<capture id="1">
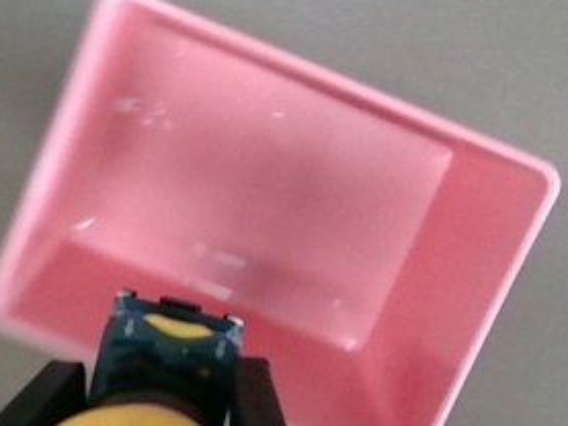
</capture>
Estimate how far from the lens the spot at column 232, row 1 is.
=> 284 mm
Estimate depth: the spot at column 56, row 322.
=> 250 mm
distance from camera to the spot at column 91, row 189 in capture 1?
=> 296 mm
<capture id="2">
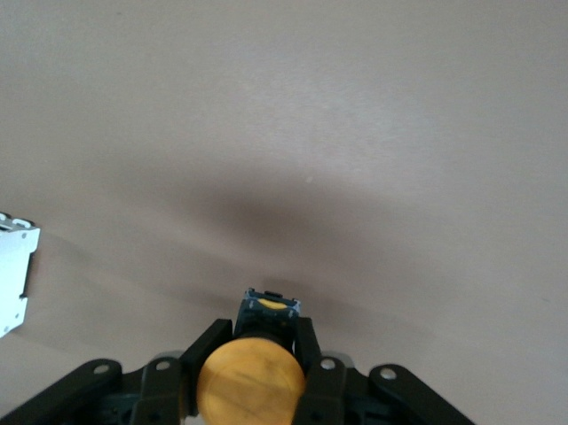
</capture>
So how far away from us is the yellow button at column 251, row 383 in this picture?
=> 115 mm
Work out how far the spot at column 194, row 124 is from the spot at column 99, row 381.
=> 152 mm
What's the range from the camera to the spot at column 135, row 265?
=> 228 mm
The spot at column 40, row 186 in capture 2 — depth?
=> 222 mm
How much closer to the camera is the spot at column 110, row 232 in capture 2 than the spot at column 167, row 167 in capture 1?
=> 72 mm
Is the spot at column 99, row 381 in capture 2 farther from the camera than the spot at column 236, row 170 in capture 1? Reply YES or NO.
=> NO
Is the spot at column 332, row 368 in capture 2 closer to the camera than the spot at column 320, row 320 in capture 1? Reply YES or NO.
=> YES
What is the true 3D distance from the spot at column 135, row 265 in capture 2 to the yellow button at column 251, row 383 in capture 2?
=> 145 mm
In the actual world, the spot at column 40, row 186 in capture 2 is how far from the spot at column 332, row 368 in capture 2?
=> 218 mm
